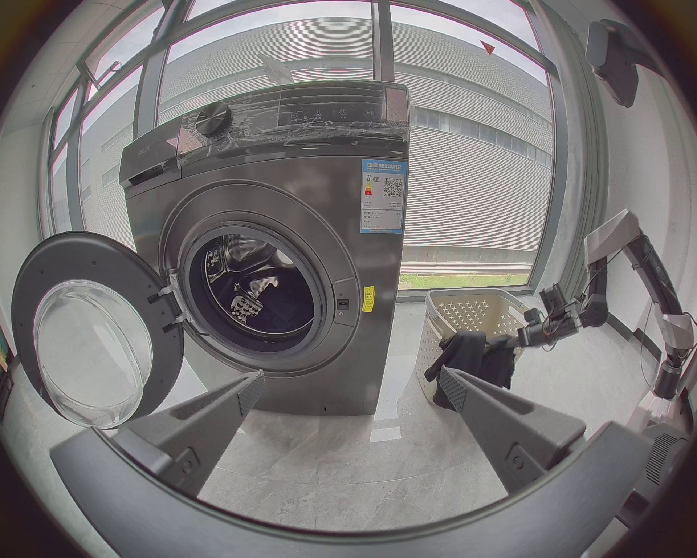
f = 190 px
Taking depth into account, the spot at pixel (495, 198) and the spot at pixel (500, 380) are 117.2 cm apart.
In this image, the depth of the spot at pixel (376, 250) is roughly 30.0 cm.
Of the spot at pixel (312, 229) and the spot at pixel (448, 267), the one in front from the camera's view is the spot at pixel (312, 229).
Seen from the camera, of the spot at pixel (495, 198) and the spot at pixel (500, 380) the further one is the spot at pixel (495, 198).
Measured from the camera, the closer of the spot at pixel (417, 359) and the spot at pixel (432, 338) is the spot at pixel (432, 338).
The Euclidean distance from the spot at pixel (432, 338) to the spot at pixel (448, 267) measures 84.2 cm.
